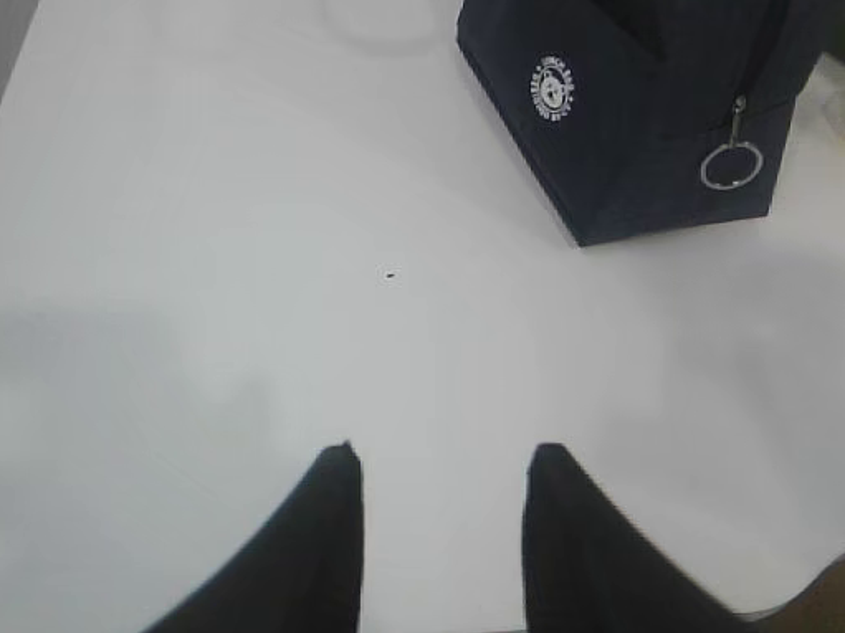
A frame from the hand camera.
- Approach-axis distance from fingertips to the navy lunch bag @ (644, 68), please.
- roughly 29.1 centimeters
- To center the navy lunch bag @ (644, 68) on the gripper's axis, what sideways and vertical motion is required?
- right 9.5 centimeters and up 3.5 centimeters
